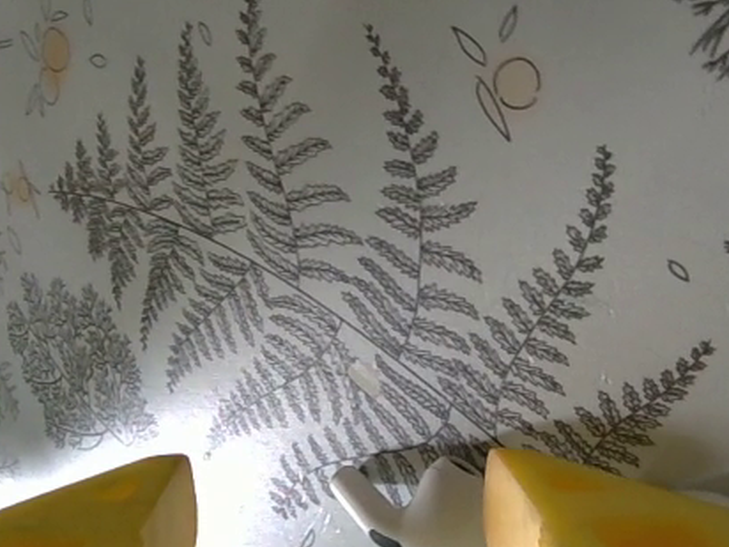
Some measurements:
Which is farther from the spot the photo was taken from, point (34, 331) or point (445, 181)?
Point (34, 331)
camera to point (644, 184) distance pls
9.1 cm
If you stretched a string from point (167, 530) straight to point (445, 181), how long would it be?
6.3 cm
